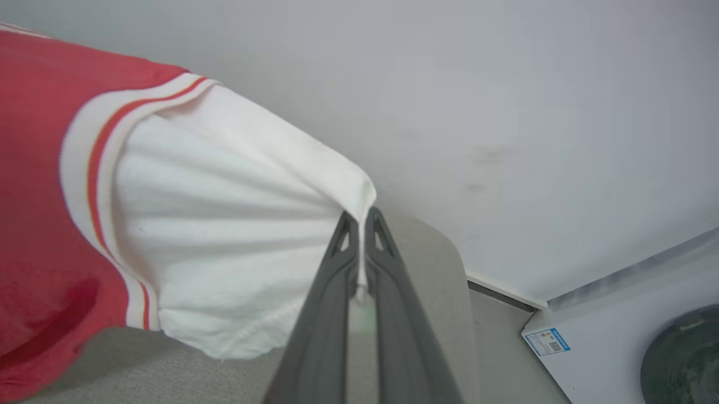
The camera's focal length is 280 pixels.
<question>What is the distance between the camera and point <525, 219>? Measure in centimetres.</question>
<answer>66.9</answer>
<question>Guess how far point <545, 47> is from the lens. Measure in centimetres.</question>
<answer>42.5</answer>
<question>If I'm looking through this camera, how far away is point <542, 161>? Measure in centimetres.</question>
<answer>55.9</answer>
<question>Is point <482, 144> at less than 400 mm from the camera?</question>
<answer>No</answer>
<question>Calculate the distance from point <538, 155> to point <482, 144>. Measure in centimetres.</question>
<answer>11.8</answer>
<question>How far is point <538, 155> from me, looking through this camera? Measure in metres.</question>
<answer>0.552</answer>
